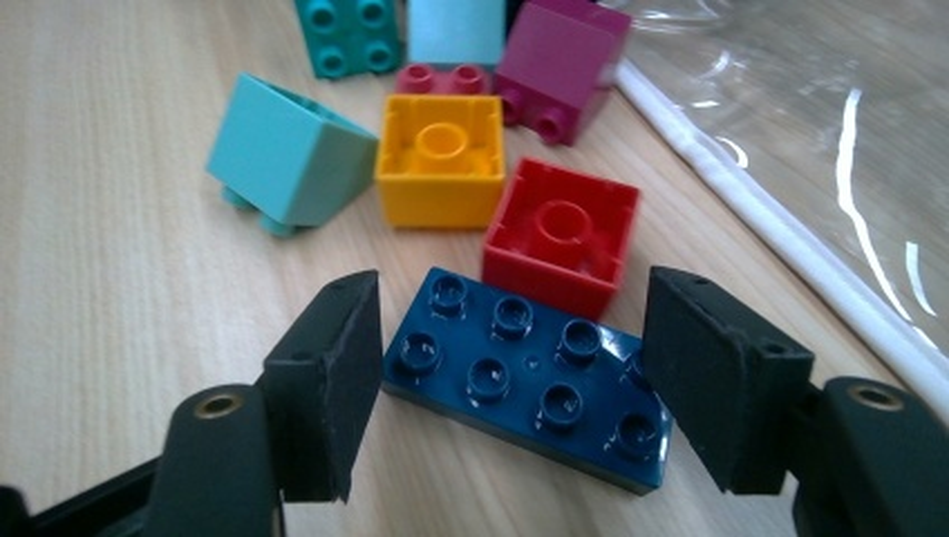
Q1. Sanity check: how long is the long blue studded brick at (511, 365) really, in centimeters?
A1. 6.3 cm

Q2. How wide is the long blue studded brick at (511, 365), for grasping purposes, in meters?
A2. 0.032 m

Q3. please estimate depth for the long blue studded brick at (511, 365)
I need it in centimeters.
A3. 11.0 cm

